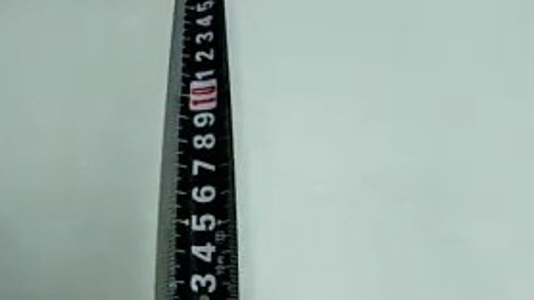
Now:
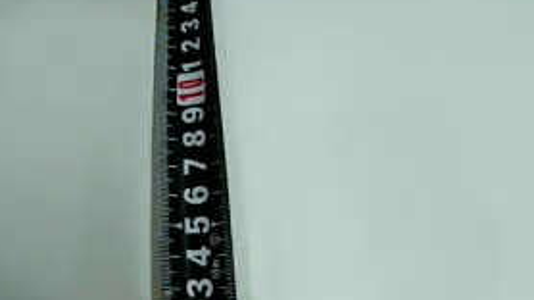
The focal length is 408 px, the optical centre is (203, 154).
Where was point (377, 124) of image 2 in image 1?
[369, 93]
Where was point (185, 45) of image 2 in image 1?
[199, 10]
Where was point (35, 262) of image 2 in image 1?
[44, 193]
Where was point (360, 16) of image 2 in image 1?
[356, 6]
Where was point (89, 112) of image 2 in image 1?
[108, 67]
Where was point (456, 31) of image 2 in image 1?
[445, 25]
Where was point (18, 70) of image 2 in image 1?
[46, 30]
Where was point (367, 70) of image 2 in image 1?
[361, 49]
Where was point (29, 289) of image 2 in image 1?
[35, 217]
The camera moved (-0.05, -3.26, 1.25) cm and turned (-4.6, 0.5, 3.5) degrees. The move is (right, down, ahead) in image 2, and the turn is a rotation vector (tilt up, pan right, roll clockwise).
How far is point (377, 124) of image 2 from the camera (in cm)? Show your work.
In image 1: (369, 93)
Lens distortion: too large to triangulate
Depth ≈ 15.5 cm
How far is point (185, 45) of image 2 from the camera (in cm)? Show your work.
In image 1: (199, 10)
Lens distortion: too large to triangulate
Depth ≈ 14.5 cm
